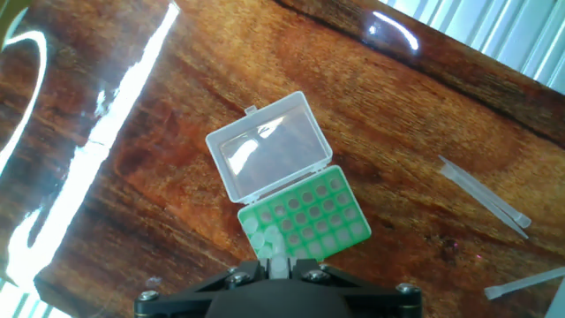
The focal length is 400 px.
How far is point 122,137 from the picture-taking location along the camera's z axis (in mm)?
575

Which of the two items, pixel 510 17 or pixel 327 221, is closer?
pixel 327 221

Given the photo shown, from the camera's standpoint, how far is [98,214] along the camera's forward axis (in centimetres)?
57.9

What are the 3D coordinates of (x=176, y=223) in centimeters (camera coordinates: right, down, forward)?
(-15.7, 9.7, 57.4)

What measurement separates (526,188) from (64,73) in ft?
2.196

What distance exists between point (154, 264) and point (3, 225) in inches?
9.02

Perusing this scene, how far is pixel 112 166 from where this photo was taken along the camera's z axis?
57.6cm

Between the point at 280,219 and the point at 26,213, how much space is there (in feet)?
1.313

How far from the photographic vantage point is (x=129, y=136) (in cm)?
57.4

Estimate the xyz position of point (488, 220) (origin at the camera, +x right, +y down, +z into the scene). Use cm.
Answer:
(28.1, 9.0, 55.4)

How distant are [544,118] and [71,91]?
0.663m

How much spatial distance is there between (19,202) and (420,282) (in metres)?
0.587

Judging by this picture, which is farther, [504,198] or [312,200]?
[504,198]

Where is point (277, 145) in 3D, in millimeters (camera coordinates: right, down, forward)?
(-10, -14, 535)

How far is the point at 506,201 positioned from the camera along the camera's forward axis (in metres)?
0.553

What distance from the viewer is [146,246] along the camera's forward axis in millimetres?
577

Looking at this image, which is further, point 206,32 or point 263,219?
point 206,32

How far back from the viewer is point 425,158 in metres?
0.557

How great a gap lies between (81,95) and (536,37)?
64.2cm

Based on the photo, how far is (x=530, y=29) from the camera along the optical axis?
0.549 metres

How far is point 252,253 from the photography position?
0.571m
